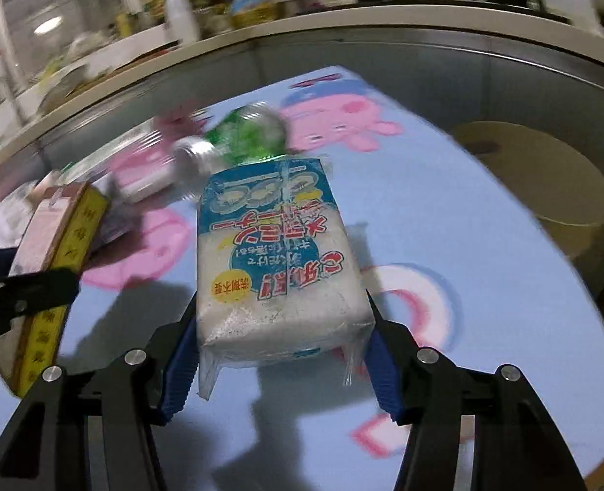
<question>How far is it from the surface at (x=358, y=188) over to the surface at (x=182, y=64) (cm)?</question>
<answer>81.3</answer>
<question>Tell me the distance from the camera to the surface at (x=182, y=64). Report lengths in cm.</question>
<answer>74.2</answer>
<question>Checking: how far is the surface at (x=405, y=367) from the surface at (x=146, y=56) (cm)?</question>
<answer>102.8</answer>
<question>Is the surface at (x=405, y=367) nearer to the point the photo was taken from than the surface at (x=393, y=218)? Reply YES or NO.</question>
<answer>YES</answer>
